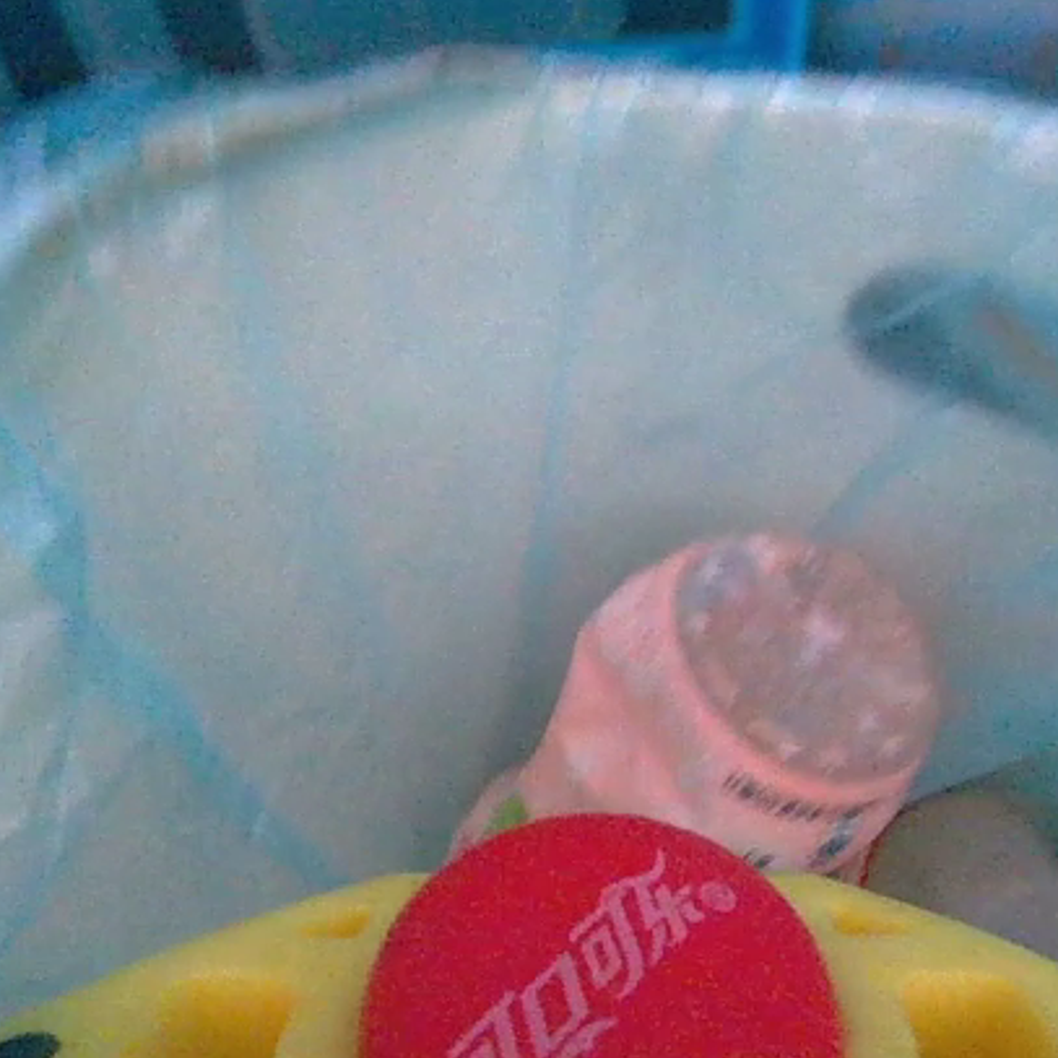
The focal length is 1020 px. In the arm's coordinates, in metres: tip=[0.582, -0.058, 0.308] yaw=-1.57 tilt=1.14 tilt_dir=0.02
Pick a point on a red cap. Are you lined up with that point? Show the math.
Red cap: pixel (604, 1007)
Spot straight below the gripper: (590, 934)
Gap right in the image ≈ 0.002 m
Gap up in the image ≈ -0.014 m
Image right, in the arm's axes = (cos(yaw), sin(yaw)) = (cos(-1.57), sin(-1.57)) = (0.001, -1.000)
Image up, in the arm's axes = (-sin(yaw), cos(yaw)) = (1.000, 0.001)
Move = gap right · image right + gap up · image up = 0.002 · (0.001, -1.000) + (-0.014) · (1.000, 0.001) = (-0.014, -0.002) m
New position = tip + move = (0.582, -0.058) + (-0.014, -0.002) = (0.568, -0.060) m
Length of the move = √((-0.014)² + (-0.002)²) = 0.014 m
Lined up (within 0.02 m)? 0.014 < 0.02, so yes
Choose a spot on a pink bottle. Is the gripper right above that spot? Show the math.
Pink bottle: pixel (747, 700)
Spot straight below the gripper: (590, 934)
Gap right in the image ≈ 0.024 m
Gap up in the image ≈ 0.062 m
Image right, in the arm's axes = (cos(yaw), sin(yaw)) = (cos(-1.57), sin(-1.57)) = (0.001, -1.000)
Image up, in the arm's axes = (-sin(yaw), cos(yaw)) = (1.000, 0.001)
Move = gap right · image right + gap up · image up = 0.024 · (0.001, -1.000) + 0.062 · (1.000, 0.001) = (0.062, -0.024) m
New position = tip + move = (0.582, -0.058) + (0.062, -0.024) = (0.644, -0.082) m
Length of the move = √(0.062² + (-0.024)²) = 0.066 m
Lined up (within 0.02 m)? 0.066 ≥ 0.02, so no
